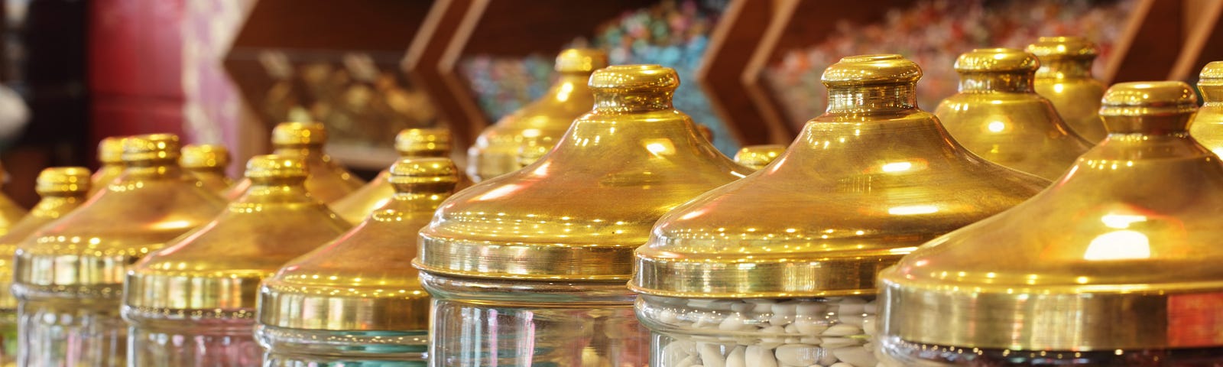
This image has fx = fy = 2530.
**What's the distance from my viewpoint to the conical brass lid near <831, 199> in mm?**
836

